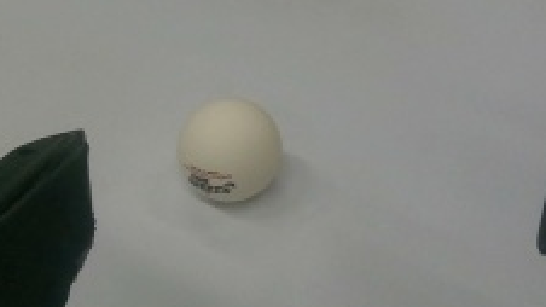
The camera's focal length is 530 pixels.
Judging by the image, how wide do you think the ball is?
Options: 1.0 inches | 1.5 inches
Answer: 1.5 inches
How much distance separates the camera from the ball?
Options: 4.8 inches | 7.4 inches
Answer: 7.4 inches
